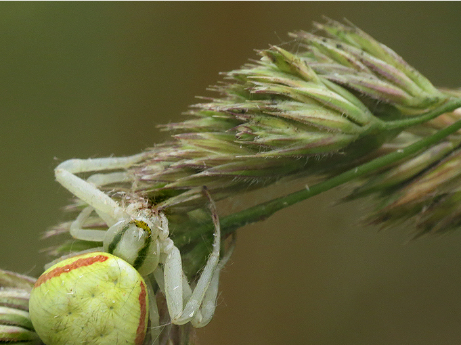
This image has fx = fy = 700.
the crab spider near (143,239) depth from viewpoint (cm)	4
